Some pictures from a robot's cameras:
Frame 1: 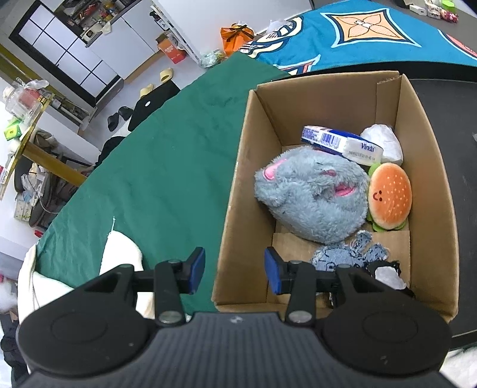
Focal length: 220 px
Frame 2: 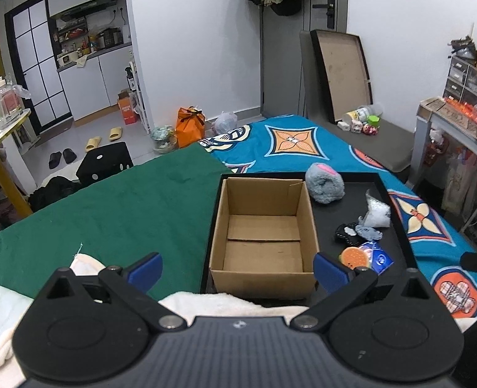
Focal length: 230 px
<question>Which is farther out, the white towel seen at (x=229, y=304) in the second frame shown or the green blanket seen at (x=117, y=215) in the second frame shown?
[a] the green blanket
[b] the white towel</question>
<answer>a</answer>
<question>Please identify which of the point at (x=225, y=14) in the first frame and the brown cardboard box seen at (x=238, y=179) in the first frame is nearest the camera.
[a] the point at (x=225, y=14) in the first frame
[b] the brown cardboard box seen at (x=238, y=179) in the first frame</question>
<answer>b</answer>
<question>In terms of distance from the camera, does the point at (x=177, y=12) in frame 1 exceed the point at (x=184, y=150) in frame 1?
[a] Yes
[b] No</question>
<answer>a</answer>
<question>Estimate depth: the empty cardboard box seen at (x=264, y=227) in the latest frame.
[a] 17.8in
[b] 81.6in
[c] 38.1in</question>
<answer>a</answer>
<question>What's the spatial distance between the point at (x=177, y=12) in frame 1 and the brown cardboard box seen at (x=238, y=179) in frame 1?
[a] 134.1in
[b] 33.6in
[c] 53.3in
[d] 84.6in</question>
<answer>c</answer>
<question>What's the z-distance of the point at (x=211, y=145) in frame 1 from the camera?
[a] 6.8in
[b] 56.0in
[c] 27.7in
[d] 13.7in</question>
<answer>d</answer>
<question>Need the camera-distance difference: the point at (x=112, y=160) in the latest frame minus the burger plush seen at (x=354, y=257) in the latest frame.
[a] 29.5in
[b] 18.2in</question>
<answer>a</answer>
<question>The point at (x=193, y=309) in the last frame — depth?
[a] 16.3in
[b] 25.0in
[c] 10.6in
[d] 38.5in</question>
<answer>c</answer>
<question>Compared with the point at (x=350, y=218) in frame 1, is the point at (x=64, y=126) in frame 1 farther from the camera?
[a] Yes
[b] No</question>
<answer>a</answer>
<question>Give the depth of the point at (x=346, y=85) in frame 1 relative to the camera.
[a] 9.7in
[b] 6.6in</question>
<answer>b</answer>
